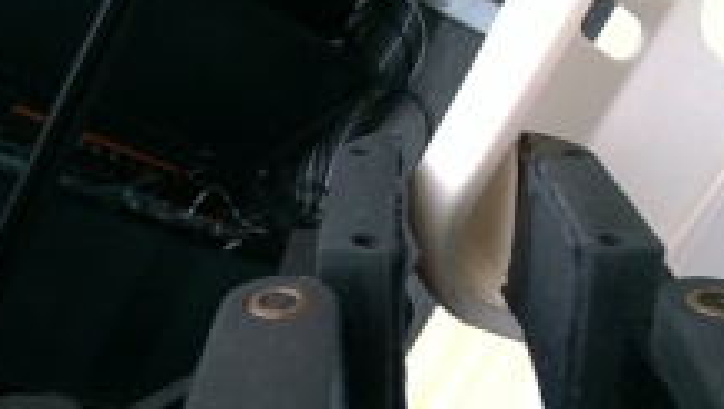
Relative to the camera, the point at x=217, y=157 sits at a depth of 1.7 meters.
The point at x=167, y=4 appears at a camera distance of 1.4 meters.
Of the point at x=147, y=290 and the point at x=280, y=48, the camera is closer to the point at x=147, y=290.
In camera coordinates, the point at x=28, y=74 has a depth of 1.5 meters.
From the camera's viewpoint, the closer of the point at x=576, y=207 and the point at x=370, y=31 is the point at x=576, y=207.
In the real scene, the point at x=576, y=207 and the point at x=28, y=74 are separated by 1.6 meters, point to point.
